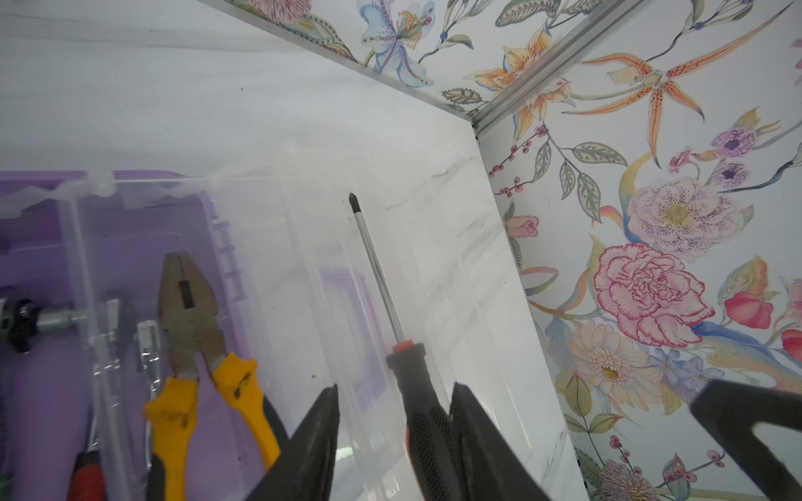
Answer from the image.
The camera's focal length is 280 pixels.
<question>If the gripper were to line up with the pliers, would it shift left or right?
A: left
B: right</question>
<answer>A: left</answer>
<question>how far from the screwdriver near x=430, y=433 are the gripper tips right now
A: 41 mm
B: 78 mm</question>
<answer>B: 78 mm</answer>
<question>I'd like the distance from the camera to the pliers.
A: 77 mm
B: 141 mm
C: 259 mm
D: 475 mm</question>
<answer>B: 141 mm</answer>
